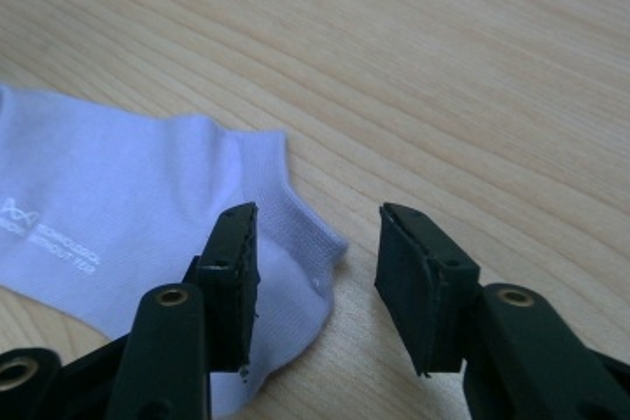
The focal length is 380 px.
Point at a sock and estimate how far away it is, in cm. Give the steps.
Location: (79, 189)
Endpoints: (74, 316), (193, 116)
Size in the image = √((193 - 74)² + (316 - 116)²) = 233 px
True size ≈ 8.0 cm
Distance = focal length × true size / size in the image = 380 × 8.0 / 233 = 13.0 cm
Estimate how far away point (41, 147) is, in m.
0.15
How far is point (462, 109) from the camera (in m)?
0.14
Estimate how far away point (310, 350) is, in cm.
11.3
